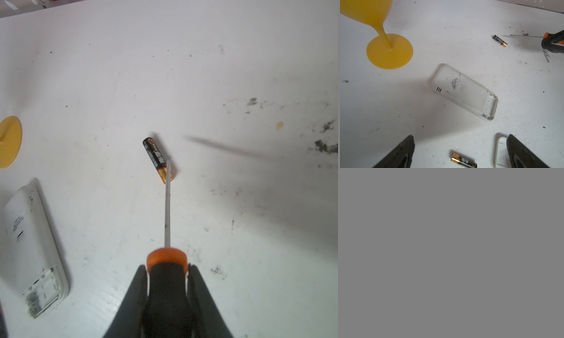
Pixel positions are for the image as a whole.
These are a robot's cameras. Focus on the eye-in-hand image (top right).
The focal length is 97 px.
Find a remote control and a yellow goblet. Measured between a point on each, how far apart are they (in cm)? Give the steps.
Remote control: at (464, 92), depth: about 17.9 cm
Yellow goblet: at (390, 51), depth: about 17.8 cm
Gap across the image: about 15.5 cm
Depth gap = 17.9 - 17.8 = 0.1 cm
Straight-line distance = sqrt(gap across the image^2 + depth gap^2) = sqrt(15.5^2 + 0.1^2) = 15.5 cm
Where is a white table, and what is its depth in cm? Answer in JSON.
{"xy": [471, 22], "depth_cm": 27.2}
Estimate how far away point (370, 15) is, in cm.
10.1
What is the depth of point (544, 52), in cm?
31.7
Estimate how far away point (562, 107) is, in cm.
25.7
